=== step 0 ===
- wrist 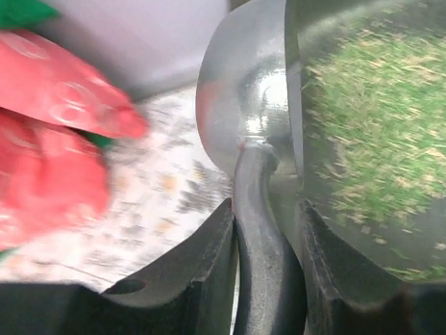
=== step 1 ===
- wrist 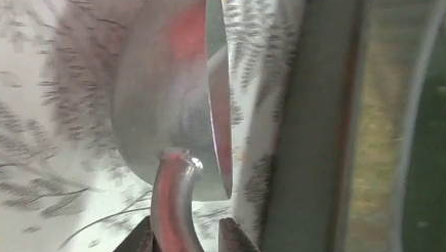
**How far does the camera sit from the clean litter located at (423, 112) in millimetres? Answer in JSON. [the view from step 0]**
{"estimate_mm": 312}

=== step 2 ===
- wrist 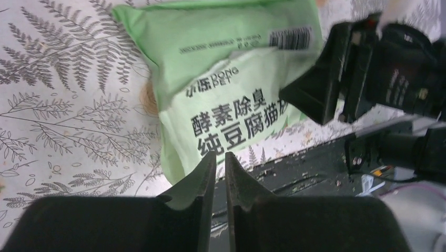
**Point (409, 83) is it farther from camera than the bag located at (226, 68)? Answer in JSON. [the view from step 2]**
{"estimate": false}

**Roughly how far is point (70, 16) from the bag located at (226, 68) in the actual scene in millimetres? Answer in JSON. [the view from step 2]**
{"estimate_mm": 158}

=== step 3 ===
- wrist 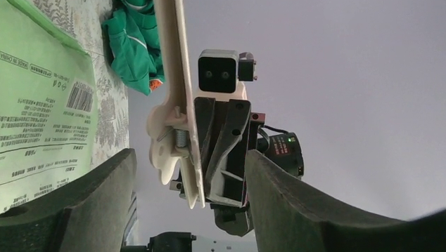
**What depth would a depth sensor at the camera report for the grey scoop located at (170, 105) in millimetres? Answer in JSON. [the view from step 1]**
{"estimate_mm": 147}

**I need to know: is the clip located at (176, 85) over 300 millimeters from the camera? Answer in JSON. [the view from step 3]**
{"estimate": false}

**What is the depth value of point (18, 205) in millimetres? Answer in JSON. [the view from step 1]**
{"estimate_mm": 161}

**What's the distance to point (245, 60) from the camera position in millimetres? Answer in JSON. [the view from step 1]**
{"estimate_mm": 296}

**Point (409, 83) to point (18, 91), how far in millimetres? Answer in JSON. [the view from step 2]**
{"estimate_mm": 336}

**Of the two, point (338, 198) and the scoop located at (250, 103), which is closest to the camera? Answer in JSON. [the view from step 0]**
{"estimate": "scoop located at (250, 103)"}

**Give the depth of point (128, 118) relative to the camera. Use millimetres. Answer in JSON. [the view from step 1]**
{"estimate_mm": 158}

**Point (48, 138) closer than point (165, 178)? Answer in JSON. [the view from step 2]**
{"estimate": true}

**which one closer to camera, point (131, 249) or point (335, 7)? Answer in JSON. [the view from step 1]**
{"estimate": "point (131, 249)"}

